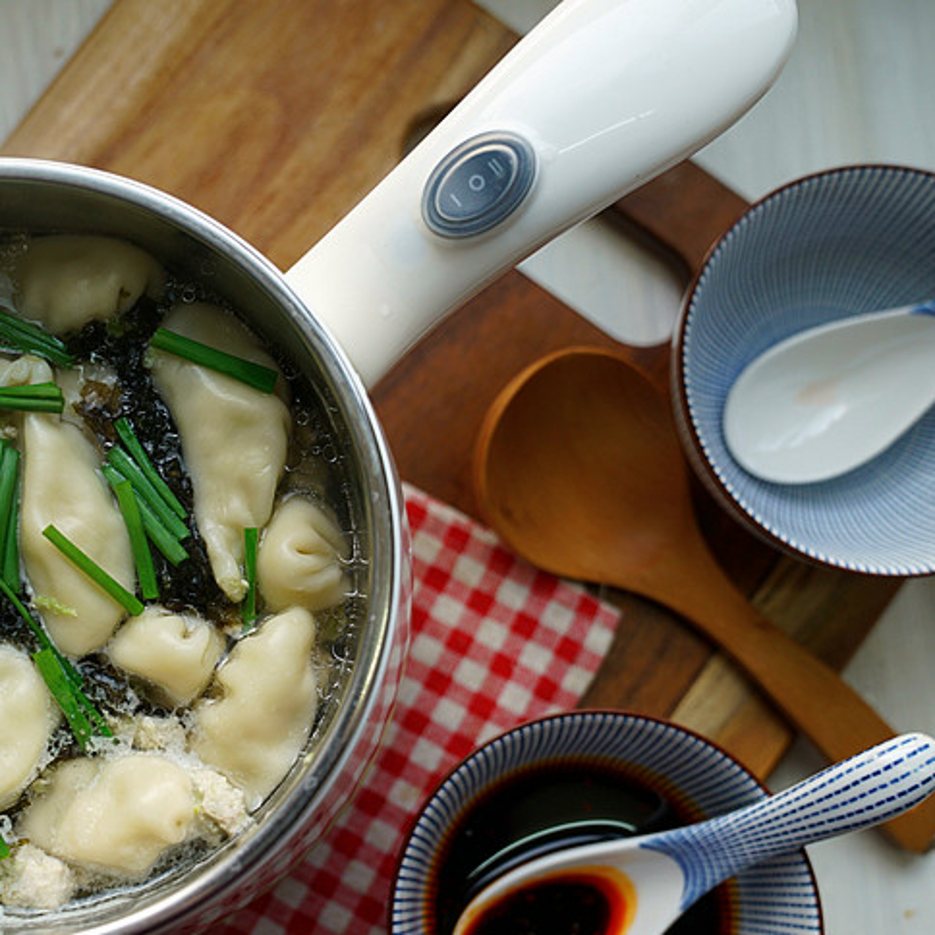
What's the distance to the white ceramic spoon at (700,862) from the camera position?
roughly 44.4 centimetres
How far away does the wooden spoon handle at (804,692) sit from the point where this was shot?
roughly 47.4 centimetres
Any idea how far the dumpling at (223,435) is from the wooden spoon handle at (804,692)?
roughly 17.9 centimetres
How far away does the pot rim at (281,806) sit from the point where this was shot?
roughly 37.2 centimetres
Which one's nearer, the spot at pixel (906,389) or the dumpling at (223,435)?
the dumpling at (223,435)
The wooden spoon at (650,539) vs the spot at pixel (381,325): how much deeper into the scene is the first?
roughly 9.4 centimetres
how far between the white ceramic spoon at (700,862) and the pot rim at (281,806)
roughly 13.2 centimetres
